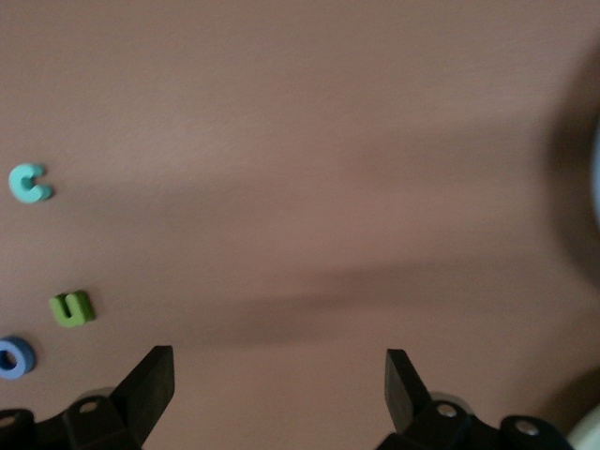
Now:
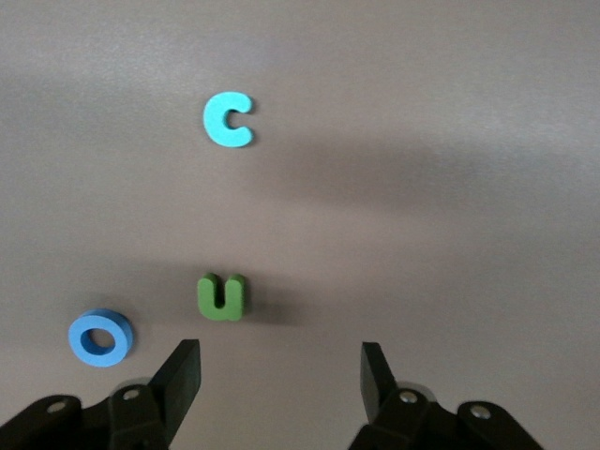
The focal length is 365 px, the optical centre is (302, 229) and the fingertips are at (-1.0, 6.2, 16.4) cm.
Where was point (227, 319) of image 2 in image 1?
[76, 324]
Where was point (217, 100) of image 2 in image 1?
[15, 173]
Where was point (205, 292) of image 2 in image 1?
[56, 309]
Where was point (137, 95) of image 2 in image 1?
out of view
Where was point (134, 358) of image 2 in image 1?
[37, 369]
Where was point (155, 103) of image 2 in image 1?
out of view
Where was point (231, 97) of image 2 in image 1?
[23, 169]
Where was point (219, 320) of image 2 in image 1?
[72, 326]
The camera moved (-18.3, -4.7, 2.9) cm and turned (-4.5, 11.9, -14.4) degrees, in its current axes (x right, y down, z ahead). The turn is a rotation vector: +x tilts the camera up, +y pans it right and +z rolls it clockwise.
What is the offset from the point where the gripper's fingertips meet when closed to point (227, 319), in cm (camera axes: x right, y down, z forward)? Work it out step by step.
Same point in image 1: (76, 324)
Lens distortion: small
Without the rotation = (76, 324) rotated by (4.5, -11.9, 14.4) degrees = (-59, 229)
Parallax in x = -59 - 227 = -286 px
Pixels from centre = -59 - 302 = -361 px
Depth = (focal length * move right - pixels from centre * move ahead) / parallax = (365 * (-18.3) - (-361) * 2.9) / (-286) = (-6679.5 - (-1046.9)) / (-286) = -5632.6 / (-286) = 19.7 cm
Right of the camera = (x - centre x) * depth / focal length = (227 - 302) * 19.7 / 365 = -4.0 cm
Down from the camera = (y - centre y) * depth / focal length = (319 - 229) * 19.7 / 365 = 4.9 cm
From the fingertips = (right, down, depth) - fingertips = (-4.0, 4.9, 19.7) - (-1.0, 6.2, 16.4) = (-3.0, -1.3, 3.3) cm
If I closed now, would that point be between the fingertips? no
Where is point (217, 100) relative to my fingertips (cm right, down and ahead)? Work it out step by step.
Same point in image 1: (15, 173)
Lens distortion: small
Without the rotation = (15, 173) rotated by (4.5, -11.9, 14.4) degrees = (-109, 29)
Parallax in x = -109 - 217 = -326 px
Pixels from centre = -109 - 302 = -411 px
Depth = (focal length * move right - pixels from centre * move ahead) / parallax = (365 * (-18.3) - (-411) * 2.9) / (-326) = (-6679.5 - (-1191.9)) / (-326) = -5487.6 / (-326) = 16.8 cm
Right of the camera = (x - centre x) * depth / focal length = (217 - 302) * 16.8 / 365 = -3.9 cm
Down from the camera = (y - centre y) * depth / focal length = (100 - 229) * 16.8 / 365 = -5.9 cm
From the fingertips = (right, down, depth) - fingertips = (-3.9, -5.9, 16.8) - (-1.0, 6.2, 16.4) = (-2.9, -12.1, 0.4) cm
If I closed now, would that point be between the fingertips? no
